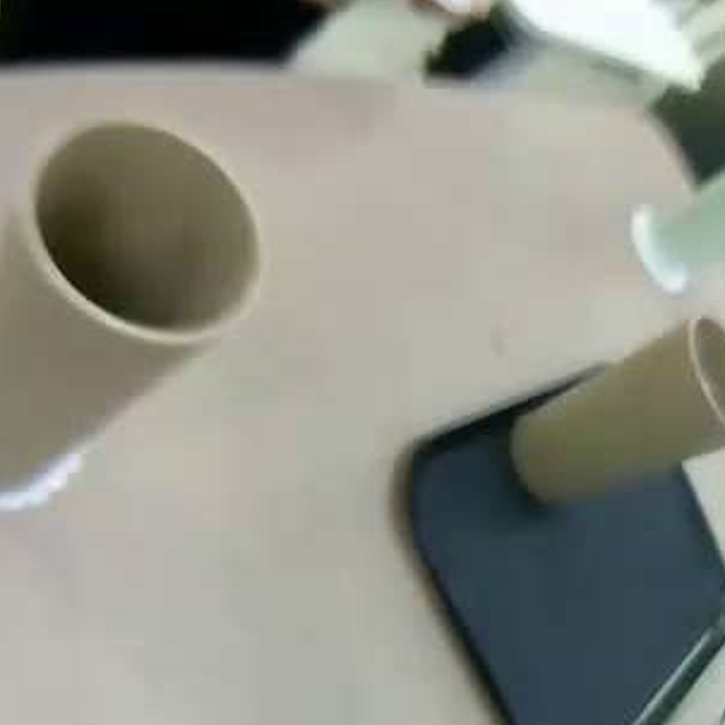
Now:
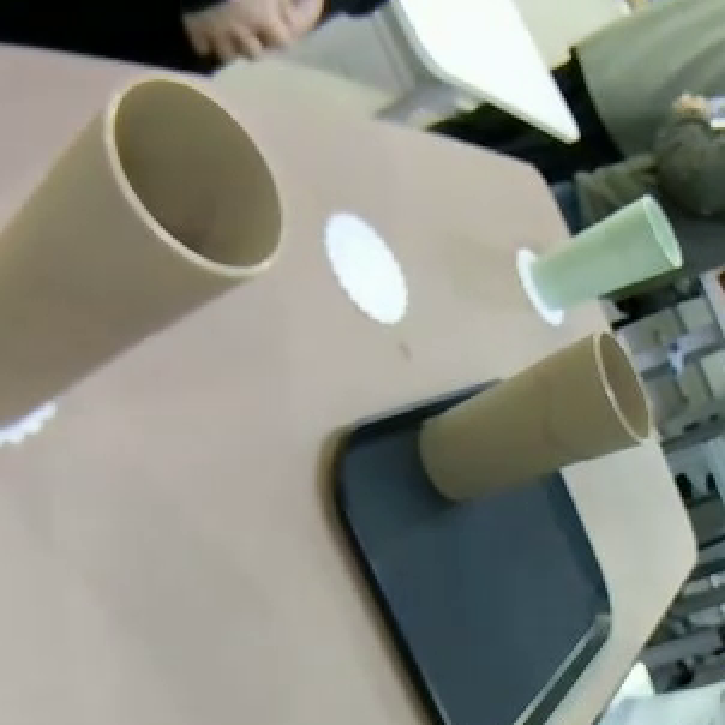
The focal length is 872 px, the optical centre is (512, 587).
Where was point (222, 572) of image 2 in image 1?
[278, 614]
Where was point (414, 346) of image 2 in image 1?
[508, 335]
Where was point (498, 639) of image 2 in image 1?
[602, 655]
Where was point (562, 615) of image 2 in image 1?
[683, 614]
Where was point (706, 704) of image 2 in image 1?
out of view
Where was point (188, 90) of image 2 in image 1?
[141, 129]
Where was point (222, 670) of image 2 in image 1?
[278, 720]
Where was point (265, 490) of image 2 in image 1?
[328, 518]
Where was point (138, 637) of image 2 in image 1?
[182, 693]
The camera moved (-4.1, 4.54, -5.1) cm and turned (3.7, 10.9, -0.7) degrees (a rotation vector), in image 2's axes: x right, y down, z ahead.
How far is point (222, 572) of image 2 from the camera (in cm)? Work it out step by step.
Same point in image 1: (278, 614)
Lens distortion: too large to triangulate
Depth by eye ≈ 44.2 cm
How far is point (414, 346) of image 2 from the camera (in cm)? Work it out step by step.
Same point in image 1: (508, 335)
Lens distortion: too large to triangulate
Depth by eye ≈ 66.1 cm
